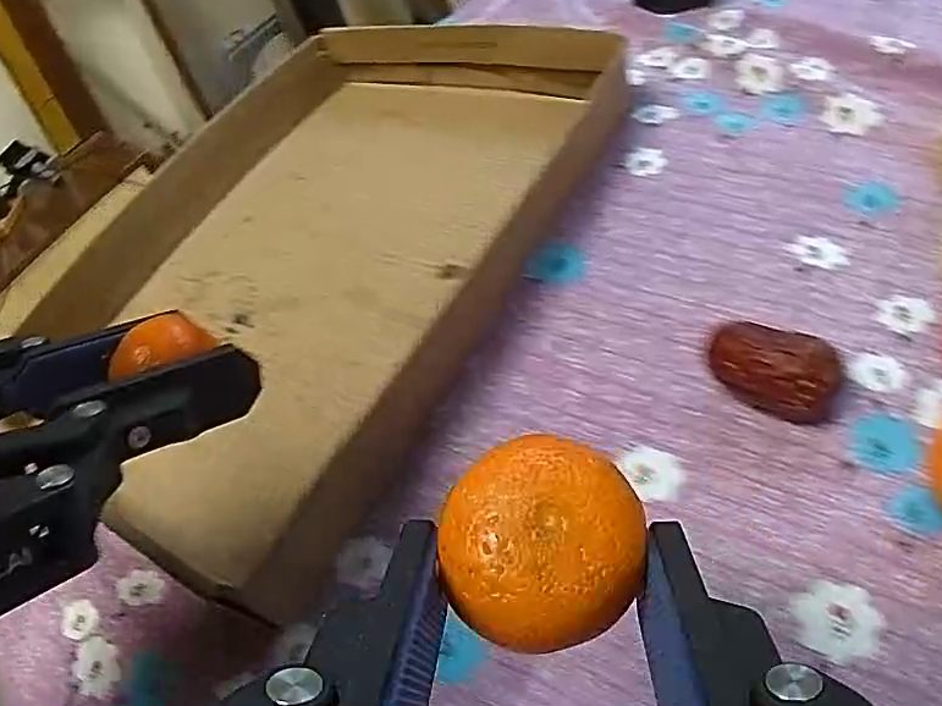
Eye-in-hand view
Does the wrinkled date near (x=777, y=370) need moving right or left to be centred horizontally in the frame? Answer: left
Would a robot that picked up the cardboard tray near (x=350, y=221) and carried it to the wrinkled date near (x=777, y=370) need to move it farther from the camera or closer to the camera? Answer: closer
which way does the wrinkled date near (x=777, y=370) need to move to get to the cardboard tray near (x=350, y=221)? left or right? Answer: left
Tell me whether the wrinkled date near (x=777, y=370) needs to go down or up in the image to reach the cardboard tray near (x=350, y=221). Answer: up
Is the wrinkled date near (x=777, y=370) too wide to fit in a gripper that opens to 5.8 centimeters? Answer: no
